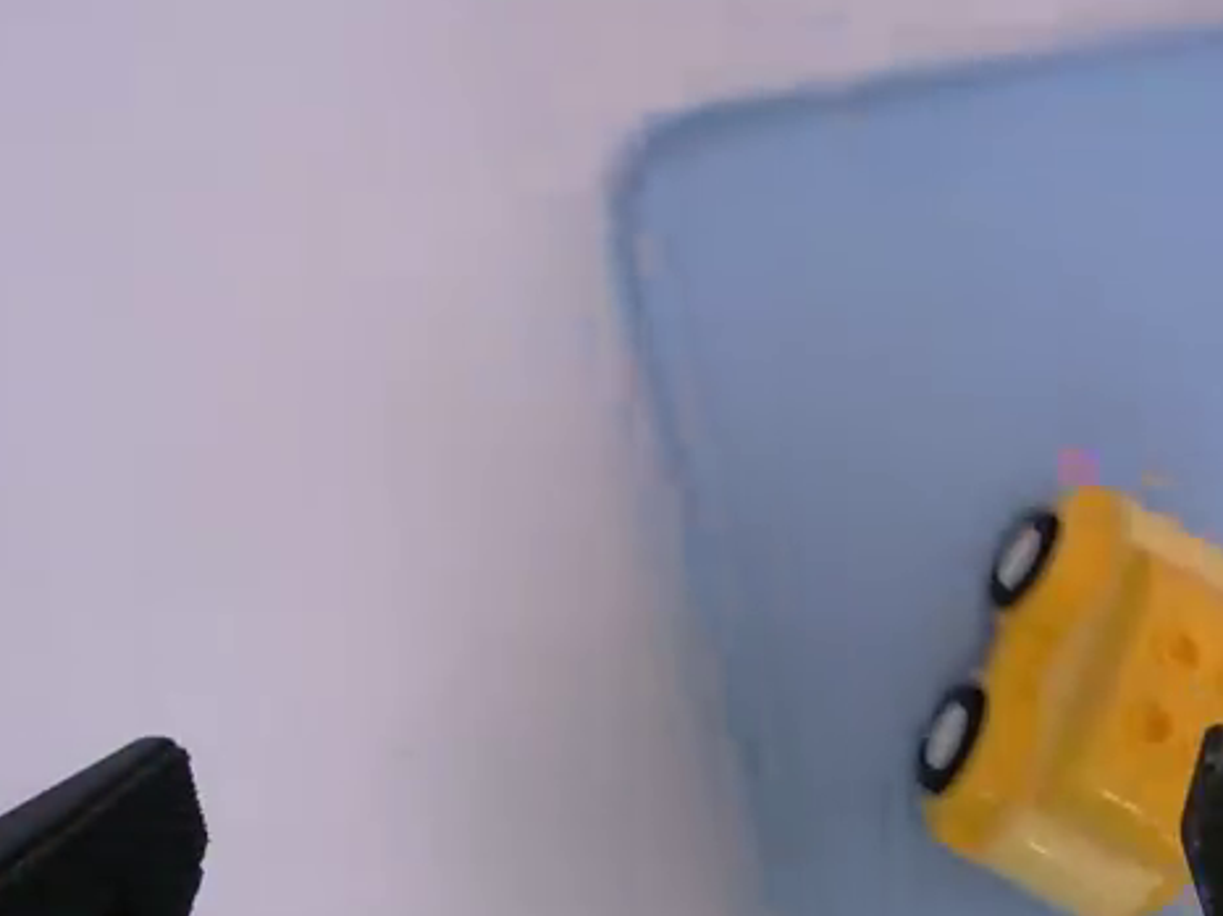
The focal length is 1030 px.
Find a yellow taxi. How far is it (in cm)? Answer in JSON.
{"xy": [1106, 757], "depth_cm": 20.3}
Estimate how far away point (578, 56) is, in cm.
29.2
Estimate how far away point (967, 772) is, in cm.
23.1
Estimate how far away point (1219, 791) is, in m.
0.089
